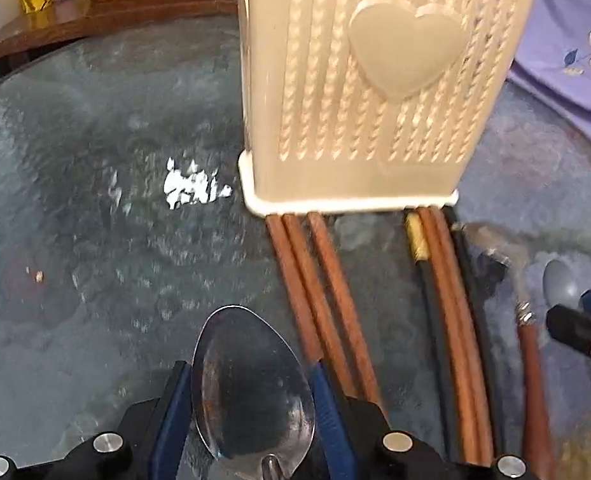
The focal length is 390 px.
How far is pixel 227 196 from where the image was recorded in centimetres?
22.1

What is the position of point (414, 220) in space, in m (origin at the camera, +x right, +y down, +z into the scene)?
(0.067, -0.012, 0.211)

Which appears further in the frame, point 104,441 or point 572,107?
point 572,107

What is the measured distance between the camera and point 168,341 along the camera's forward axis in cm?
15.3

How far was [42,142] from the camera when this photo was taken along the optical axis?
0.837ft

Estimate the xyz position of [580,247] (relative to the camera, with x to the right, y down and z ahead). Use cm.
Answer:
(21.0, 0.1, 23.0)

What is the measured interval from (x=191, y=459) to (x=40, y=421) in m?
0.065

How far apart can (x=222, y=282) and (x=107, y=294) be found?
5.6 centimetres

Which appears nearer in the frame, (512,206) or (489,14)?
(489,14)

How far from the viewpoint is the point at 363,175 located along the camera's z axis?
0.204 metres

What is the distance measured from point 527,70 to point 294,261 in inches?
27.53

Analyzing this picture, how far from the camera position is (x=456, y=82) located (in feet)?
0.556

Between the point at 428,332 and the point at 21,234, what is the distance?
0.225 m

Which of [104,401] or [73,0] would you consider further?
[73,0]

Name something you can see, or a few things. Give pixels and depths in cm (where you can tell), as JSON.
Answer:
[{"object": "beige perforated utensil holder", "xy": [383, 83], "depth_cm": 16.3}, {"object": "round glass table", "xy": [34, 255]}, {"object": "shiny steel spoon", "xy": [253, 395]}]

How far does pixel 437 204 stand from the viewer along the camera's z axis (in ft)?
0.745

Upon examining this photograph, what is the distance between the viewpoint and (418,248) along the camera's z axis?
0.197 m

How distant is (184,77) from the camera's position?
34.6 cm
